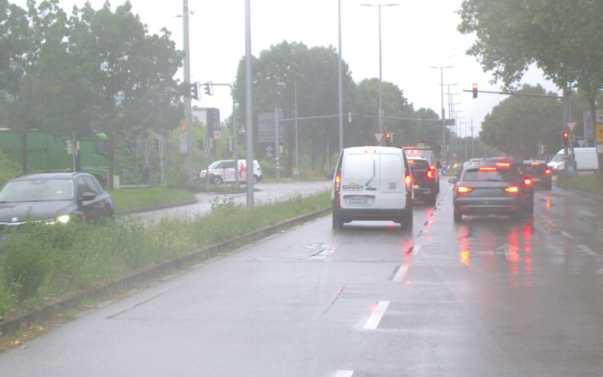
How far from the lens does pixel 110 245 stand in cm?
2056

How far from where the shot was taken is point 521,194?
4080 cm

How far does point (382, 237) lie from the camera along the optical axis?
3569 cm

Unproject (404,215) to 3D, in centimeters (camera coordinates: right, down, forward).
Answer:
(217, 56, 3557)

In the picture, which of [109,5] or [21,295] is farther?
[109,5]

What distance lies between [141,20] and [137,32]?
567 mm

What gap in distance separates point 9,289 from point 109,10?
208ft

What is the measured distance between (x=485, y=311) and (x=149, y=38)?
6036 cm

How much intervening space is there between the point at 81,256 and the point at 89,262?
0.28 m

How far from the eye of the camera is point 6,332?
13860 millimetres

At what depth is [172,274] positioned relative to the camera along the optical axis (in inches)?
852

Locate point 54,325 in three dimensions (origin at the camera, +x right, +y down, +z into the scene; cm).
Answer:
(-225, 124, 1540)

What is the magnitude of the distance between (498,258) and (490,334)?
2588 centimetres

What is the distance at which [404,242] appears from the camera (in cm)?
3573

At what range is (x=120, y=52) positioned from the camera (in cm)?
7635

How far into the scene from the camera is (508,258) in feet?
134

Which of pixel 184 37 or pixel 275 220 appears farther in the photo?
pixel 184 37

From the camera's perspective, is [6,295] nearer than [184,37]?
Yes

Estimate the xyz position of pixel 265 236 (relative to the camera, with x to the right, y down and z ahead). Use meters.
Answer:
(-0.65, 0.86, 30.34)

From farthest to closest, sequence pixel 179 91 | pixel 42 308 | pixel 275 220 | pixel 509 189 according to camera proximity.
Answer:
pixel 179 91
pixel 509 189
pixel 275 220
pixel 42 308

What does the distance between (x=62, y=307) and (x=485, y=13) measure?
4782 cm

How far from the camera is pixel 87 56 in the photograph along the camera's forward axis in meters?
63.1

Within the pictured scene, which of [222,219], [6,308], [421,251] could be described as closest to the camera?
[6,308]
